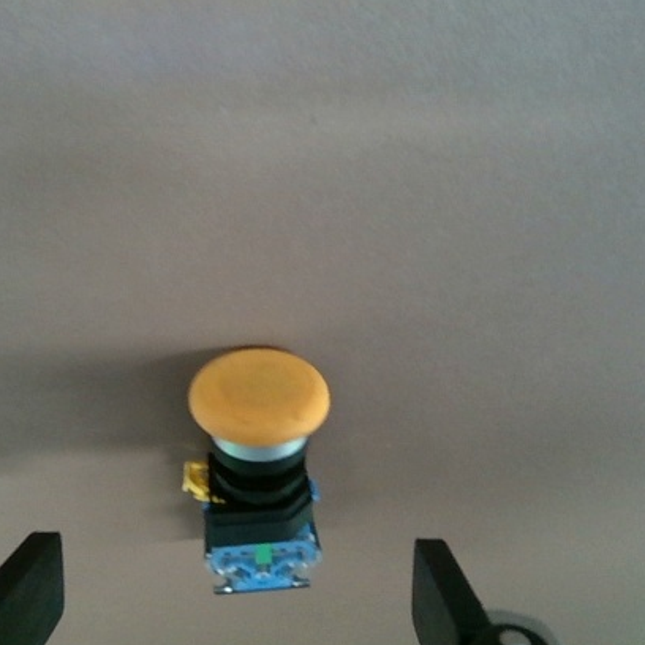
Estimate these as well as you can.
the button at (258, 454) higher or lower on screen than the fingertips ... higher
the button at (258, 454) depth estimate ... 6.6 inches
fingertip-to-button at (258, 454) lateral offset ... right by 0.2 inches
